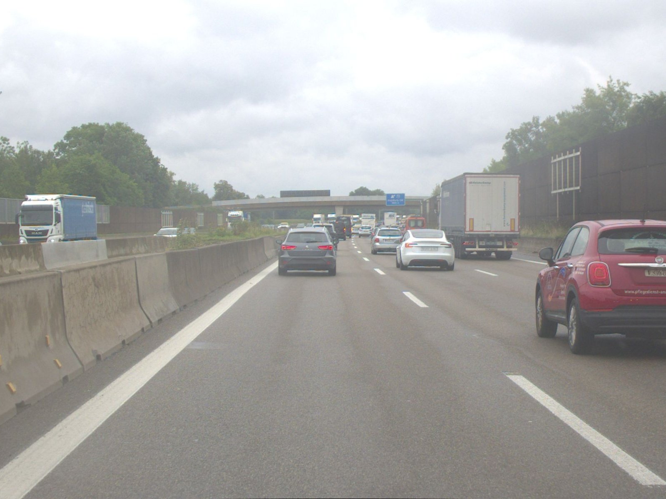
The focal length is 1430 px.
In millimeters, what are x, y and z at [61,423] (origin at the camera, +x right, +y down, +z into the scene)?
(-1978, 1261, 10389)

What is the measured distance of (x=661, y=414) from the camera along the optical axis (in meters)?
11.3

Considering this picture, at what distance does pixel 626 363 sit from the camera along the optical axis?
600 inches

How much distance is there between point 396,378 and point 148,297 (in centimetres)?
700

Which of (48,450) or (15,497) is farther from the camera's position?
(48,450)

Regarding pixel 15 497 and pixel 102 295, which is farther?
pixel 102 295

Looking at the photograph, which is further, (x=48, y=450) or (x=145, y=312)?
(x=145, y=312)

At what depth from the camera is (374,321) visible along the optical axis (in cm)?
2134

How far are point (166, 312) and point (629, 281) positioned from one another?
306 inches

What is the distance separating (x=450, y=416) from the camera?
1094 centimetres

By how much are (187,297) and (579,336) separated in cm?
808

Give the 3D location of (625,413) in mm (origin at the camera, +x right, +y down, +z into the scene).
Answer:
(2301, 1286, 11218)

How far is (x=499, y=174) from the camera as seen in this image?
63722mm

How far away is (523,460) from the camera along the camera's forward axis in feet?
30.1

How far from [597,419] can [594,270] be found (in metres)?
5.39

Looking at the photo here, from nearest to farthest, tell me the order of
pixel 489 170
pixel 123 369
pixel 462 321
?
1. pixel 123 369
2. pixel 462 321
3. pixel 489 170

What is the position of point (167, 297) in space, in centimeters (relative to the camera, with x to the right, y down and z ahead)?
(-248, 71, 2140)

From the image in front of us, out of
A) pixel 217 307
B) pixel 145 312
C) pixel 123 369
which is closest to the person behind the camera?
pixel 123 369

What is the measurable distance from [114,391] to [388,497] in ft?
16.9

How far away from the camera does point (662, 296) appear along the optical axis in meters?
14.8

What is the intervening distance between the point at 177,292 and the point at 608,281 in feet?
30.8

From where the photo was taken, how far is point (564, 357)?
1598 centimetres

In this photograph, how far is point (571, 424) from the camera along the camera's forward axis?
34.8 feet
